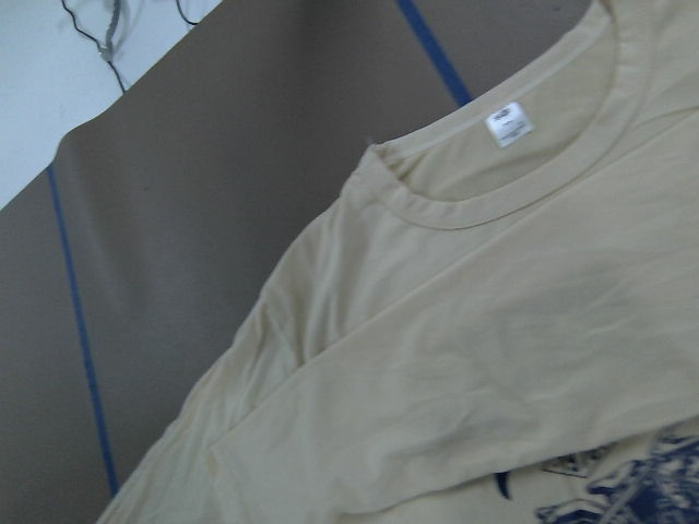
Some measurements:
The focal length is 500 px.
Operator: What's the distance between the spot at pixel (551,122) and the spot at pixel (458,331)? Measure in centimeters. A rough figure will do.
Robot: 14
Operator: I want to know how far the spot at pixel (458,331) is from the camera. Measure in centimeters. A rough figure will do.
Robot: 31
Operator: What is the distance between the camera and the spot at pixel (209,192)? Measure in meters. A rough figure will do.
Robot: 0.43
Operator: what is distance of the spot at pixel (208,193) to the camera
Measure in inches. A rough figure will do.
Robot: 17
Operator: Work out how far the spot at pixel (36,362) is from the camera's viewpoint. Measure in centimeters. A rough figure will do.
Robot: 51
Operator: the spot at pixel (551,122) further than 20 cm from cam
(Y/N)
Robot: Y
